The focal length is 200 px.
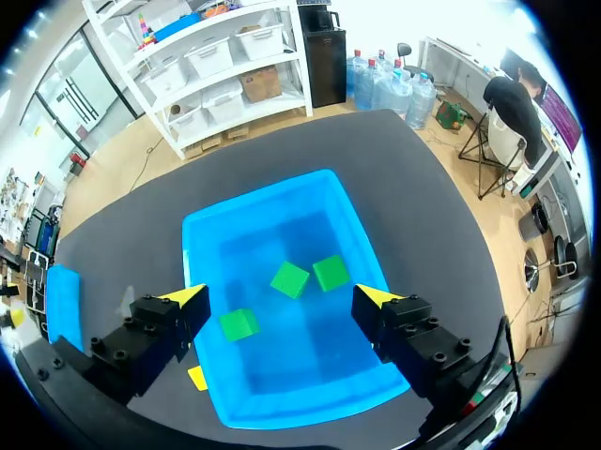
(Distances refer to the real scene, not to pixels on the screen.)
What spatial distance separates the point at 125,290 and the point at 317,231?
1.134 feet

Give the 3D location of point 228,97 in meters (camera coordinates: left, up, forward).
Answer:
(0.412, 0.835, 1.122)

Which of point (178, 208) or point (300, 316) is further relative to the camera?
point (178, 208)

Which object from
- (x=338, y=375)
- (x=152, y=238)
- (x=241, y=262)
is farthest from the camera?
(x=152, y=238)

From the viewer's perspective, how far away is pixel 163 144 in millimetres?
1632

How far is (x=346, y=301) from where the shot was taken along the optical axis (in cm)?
19.7

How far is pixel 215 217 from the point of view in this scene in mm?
195

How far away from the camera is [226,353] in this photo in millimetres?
169

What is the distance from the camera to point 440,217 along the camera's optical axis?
22.2 centimetres

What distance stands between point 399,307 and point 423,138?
1603 millimetres

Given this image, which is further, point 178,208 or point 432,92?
point 432,92

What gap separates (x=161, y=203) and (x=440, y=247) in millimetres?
453

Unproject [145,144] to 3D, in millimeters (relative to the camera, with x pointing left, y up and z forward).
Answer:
(1680, 873, 1748)

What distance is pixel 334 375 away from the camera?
162 mm

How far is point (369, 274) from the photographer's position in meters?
0.15

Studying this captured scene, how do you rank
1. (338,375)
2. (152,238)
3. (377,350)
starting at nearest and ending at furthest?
(377,350) < (338,375) < (152,238)

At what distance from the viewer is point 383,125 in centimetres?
31.1

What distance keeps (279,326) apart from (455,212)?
29.2 cm

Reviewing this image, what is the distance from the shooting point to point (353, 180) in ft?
0.88

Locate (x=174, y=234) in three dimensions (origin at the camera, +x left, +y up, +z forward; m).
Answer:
(0.183, -0.025, 0.278)

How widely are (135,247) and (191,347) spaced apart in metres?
0.21

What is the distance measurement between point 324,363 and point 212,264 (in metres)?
0.17

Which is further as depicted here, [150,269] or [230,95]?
[230,95]
